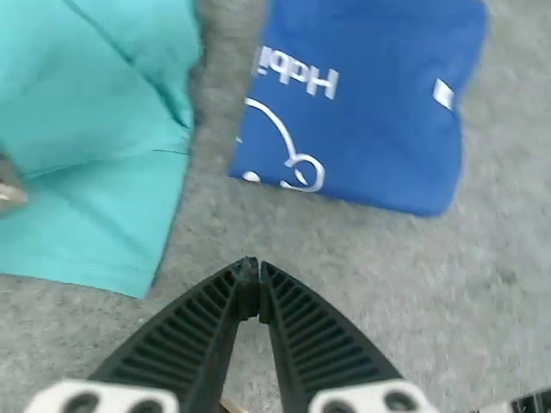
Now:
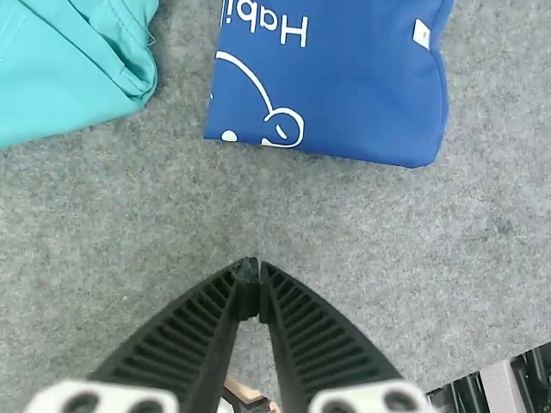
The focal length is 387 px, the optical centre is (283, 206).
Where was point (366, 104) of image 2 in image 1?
[384, 156]
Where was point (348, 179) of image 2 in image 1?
[361, 223]
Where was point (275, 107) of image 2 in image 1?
[297, 153]
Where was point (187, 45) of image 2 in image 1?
[221, 87]
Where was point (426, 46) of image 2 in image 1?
[446, 105]
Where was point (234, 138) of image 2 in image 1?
[256, 179]
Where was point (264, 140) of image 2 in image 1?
[283, 182]
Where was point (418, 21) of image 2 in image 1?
[439, 80]
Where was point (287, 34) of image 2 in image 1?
[317, 86]
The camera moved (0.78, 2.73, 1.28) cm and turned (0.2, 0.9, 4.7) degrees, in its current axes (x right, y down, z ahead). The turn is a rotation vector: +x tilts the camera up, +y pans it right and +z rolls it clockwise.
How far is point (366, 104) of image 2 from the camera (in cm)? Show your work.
Same point in image 1: (384, 156)
Lens distortion: small
Without the rotation = (384, 156) rotated by (-0.2, -0.9, -4.7) degrees = (373, 150)
Disparity in y = 150 - 104 = 46 px
Pixels from centre = 150 - 206 = -56 px
Depth = (focal length · move down - pixels from centre · move ahead) / disparity = (387 · 2.73 - (-56) · 1.28) / 46 = (1056.51 - (-71.68)) / 46 = 1128.19 / 46 = 24.5 cm
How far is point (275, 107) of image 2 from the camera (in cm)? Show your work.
Same point in image 1: (297, 153)
Lens distortion: small
Without the rotation = (297, 153) rotated by (-0.2, -0.9, -4.7) degrees = (287, 154)
Disparity in y = 154 - 107 = 47 px
Pixels from centre = 154 - 206 = -52 px
Depth = (focal length · move down - pixels from centre · move ahead) / disparity = (387 · 2.73 - (-52) · 1.28) / 47 = (1056.51 - (-66.56)) / 47 = 1123.07 / 47 = 23.9 cm
